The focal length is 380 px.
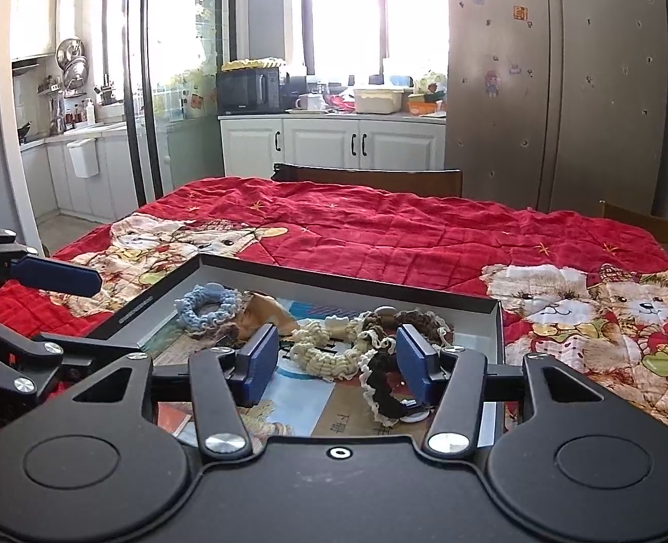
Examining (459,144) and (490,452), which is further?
(459,144)

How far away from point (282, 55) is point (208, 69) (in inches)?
19.17

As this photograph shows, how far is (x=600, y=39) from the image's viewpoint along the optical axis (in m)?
0.932

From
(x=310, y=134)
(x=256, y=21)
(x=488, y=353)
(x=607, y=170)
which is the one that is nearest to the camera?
(x=488, y=353)

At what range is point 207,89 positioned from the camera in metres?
2.131

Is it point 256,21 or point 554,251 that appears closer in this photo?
point 554,251

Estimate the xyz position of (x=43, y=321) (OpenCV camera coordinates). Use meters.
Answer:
(-0.340, 0.067, 0.349)

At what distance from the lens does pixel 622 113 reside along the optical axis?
1021 millimetres

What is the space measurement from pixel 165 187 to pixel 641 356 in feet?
7.299

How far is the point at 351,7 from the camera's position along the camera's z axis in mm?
1953

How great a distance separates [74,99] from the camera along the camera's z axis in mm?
2946

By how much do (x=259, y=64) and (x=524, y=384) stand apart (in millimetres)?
2233

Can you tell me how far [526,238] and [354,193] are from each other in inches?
12.29

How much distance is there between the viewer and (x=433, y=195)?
2.713 ft

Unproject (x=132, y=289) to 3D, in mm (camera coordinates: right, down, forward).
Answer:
(-247, 26, 421)

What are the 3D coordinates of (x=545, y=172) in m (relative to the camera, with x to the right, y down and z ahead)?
(0.802, -0.361, 1.248)

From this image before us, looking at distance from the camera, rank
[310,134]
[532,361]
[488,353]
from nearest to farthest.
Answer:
[532,361], [488,353], [310,134]

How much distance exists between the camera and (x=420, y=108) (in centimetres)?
181.0

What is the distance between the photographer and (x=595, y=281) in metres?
0.389

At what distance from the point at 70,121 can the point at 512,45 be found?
382.4cm

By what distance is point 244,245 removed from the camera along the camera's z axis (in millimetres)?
524

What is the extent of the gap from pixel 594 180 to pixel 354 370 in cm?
138.1

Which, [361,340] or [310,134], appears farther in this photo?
[310,134]
